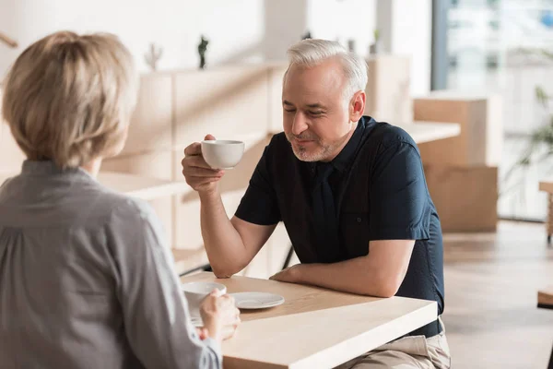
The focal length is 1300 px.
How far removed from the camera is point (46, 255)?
204cm

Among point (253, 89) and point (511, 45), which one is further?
point (511, 45)

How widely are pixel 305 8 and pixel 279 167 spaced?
5.09m

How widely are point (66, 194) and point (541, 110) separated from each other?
808 centimetres

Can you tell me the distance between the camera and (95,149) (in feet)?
6.71

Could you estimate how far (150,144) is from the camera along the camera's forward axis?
6138 mm

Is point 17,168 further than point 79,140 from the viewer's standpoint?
Yes

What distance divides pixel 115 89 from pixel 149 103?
4.07 m

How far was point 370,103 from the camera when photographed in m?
8.15

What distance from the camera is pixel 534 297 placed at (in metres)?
6.89

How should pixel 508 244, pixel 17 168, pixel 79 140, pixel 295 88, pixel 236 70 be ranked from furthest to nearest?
pixel 508 244 > pixel 236 70 > pixel 17 168 > pixel 295 88 > pixel 79 140

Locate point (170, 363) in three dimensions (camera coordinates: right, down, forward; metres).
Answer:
(-0.16, 0.28, 2.04)

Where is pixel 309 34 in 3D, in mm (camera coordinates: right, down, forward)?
(186, -852, 7414)

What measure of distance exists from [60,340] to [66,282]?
9 centimetres

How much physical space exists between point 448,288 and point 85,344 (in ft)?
17.5

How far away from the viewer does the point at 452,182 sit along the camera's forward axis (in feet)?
30.3

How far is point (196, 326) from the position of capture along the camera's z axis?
2.54m

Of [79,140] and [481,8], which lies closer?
[79,140]

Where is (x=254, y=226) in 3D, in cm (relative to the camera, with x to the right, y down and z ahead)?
(-6, 11, 351)

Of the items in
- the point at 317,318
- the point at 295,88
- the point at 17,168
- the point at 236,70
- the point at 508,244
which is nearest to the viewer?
the point at 317,318

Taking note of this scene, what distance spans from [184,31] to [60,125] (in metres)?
5.12

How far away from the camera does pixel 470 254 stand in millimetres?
8315

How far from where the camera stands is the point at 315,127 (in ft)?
10.7
